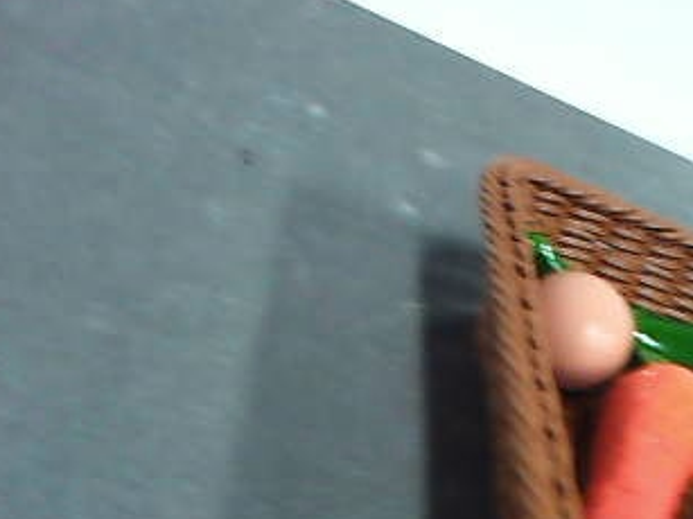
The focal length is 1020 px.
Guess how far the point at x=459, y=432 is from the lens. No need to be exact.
Looks like 36 cm.
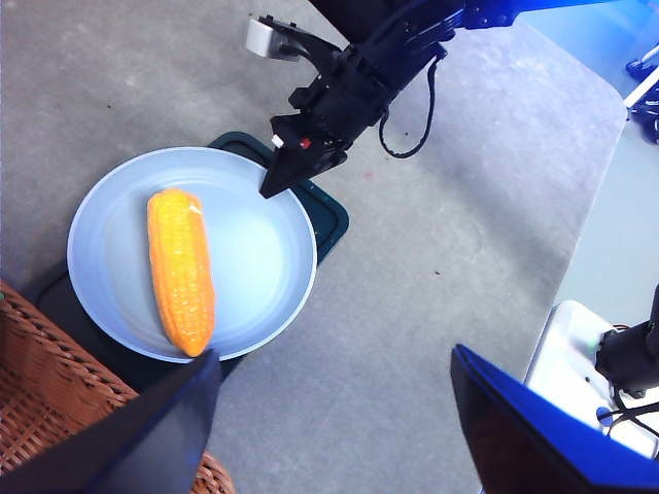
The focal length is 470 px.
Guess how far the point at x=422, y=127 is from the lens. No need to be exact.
Looks like 60 cm.
